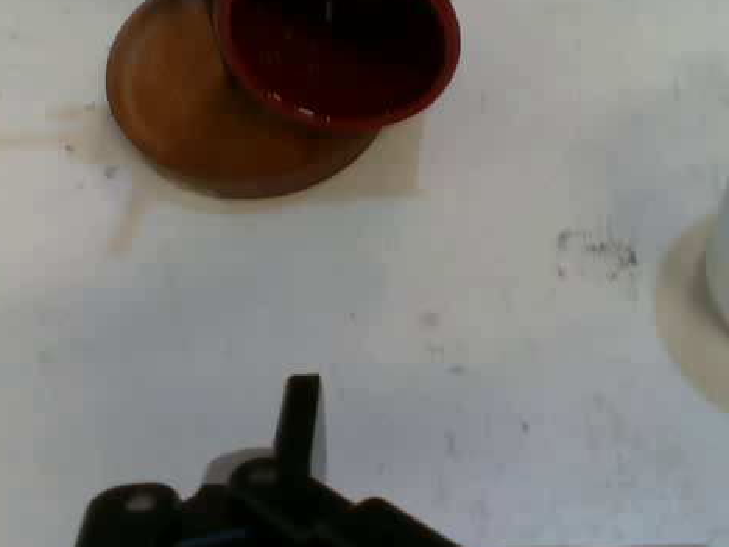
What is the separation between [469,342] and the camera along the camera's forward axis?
0.40 meters

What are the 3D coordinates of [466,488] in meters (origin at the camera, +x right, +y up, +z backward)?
(0.039, -0.083, -0.368)

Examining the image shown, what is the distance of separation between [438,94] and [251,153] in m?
0.10

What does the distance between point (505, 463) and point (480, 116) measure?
0.18 metres

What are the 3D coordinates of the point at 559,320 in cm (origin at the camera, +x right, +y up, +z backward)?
(8.3, -2.0, -40.2)

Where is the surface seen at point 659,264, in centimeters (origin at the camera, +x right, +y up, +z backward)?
(12.8, 0.4, -41.1)

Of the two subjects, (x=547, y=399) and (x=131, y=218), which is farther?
(x=131, y=218)

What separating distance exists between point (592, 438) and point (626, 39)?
0.710 ft

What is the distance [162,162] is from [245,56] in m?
0.08

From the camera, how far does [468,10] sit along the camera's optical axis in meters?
0.50

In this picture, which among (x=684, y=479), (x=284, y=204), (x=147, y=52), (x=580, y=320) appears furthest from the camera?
(x=147, y=52)

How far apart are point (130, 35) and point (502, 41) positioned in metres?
0.20

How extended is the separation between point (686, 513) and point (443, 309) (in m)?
0.12

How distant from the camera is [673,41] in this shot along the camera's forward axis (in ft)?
1.56

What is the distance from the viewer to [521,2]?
500 mm

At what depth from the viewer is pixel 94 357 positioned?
0.41 metres

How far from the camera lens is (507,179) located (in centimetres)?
44.1

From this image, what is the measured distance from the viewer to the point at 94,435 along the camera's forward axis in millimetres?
394

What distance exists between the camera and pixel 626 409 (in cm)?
37.9

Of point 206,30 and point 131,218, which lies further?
point 206,30

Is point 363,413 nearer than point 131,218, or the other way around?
point 363,413

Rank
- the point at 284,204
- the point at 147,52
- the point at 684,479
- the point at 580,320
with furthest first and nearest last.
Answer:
the point at 147,52
the point at 284,204
the point at 580,320
the point at 684,479

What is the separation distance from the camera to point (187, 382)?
1.320 feet
